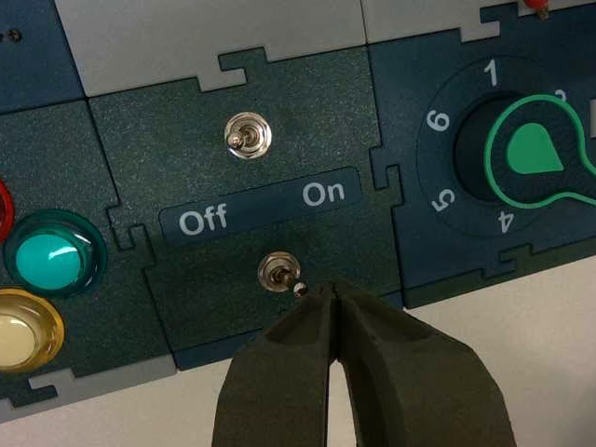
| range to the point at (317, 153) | 5.9 inches. |
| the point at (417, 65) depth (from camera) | 5.8 inches. |
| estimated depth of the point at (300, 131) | 5.8 inches. |
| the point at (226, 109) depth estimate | 5.5 inches. |
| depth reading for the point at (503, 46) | 6.0 inches. |
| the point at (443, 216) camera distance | 6.5 inches. |
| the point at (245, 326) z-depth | 6.4 inches. |
